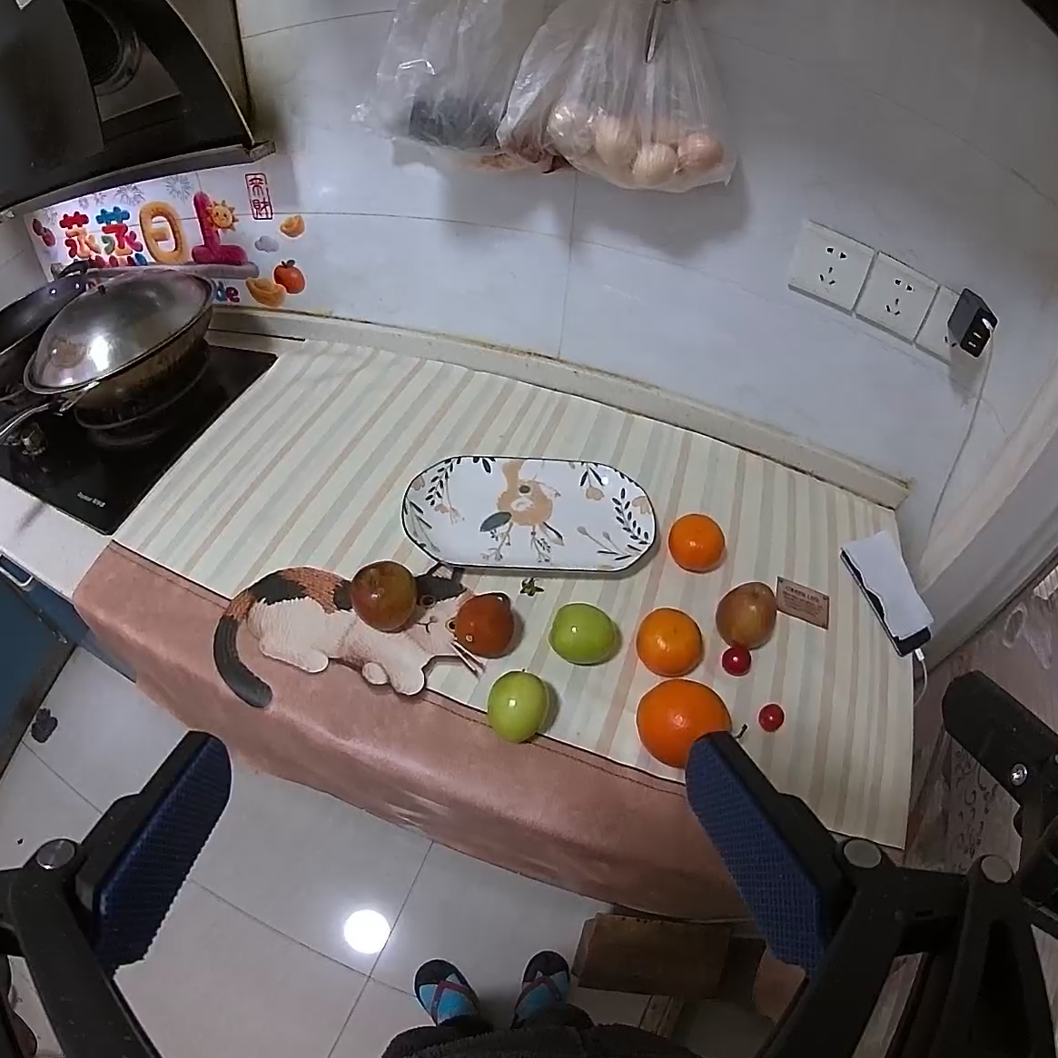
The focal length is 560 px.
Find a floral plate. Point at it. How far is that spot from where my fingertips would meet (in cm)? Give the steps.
Where the fingertips would meet: pixel (454, 716), depth ≈ 13.1 cm
Floral plate: pixel (474, 510), depth ≈ 61.4 cm
Ahead = object depth - fingertip depth = 61.4 - 13.1 = 48.3 cm
Right of the fingertips ≈ 2.1 cm
Down from the fingertips ≈ -10.2 cm
Total distance = sqrt(ahead^2 + right^2 + down^2) = sqrt(48.3^2 + 2.1^2 + (-10.2)^2) = 49.4 cm
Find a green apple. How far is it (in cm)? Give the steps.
Pixel: (519, 699)
Opposite edges: (510, 741), (524, 671)
Size in the image = sqrt((524 - 510)^2 + (741 - 671)^2) = 71 px
True size ≈ 6.1 cm
Depth = focal length * true size / size in the image = 560 * 6.1 / 71 = 48.1 cm
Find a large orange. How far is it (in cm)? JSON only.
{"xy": [676, 711], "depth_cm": 42.1}
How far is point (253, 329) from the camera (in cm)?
86.6
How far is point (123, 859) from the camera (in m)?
0.071
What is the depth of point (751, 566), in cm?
57.4
